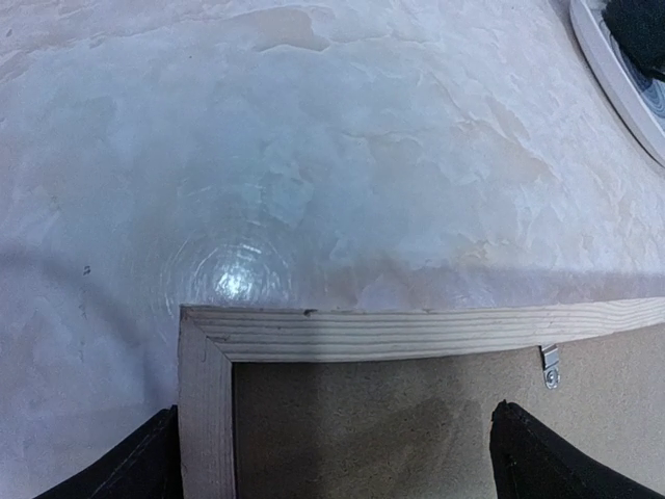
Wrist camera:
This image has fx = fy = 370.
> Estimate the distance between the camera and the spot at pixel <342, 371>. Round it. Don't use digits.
four inches
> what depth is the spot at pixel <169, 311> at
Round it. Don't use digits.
four inches
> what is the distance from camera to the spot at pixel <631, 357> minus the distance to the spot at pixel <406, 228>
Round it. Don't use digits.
one inch
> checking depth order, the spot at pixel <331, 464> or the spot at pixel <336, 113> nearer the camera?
the spot at pixel <331, 464>
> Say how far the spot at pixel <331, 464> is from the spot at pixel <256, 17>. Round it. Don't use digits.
seven inches
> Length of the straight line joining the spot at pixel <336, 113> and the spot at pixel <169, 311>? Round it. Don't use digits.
four inches
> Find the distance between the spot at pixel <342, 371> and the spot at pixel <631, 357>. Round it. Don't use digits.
seven inches
